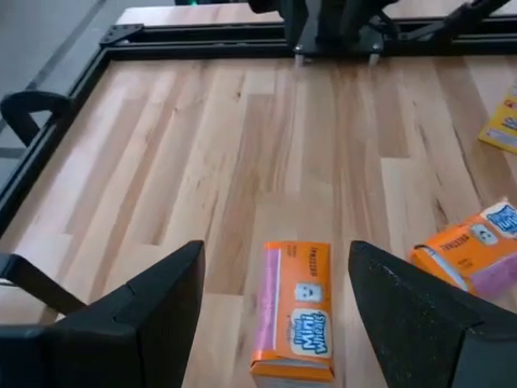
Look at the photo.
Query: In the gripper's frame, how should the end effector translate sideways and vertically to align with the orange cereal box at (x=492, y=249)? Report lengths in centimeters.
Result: Right by 12.0cm, then down by 3.4cm.
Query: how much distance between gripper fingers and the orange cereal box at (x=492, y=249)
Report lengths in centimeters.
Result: 14.2cm.
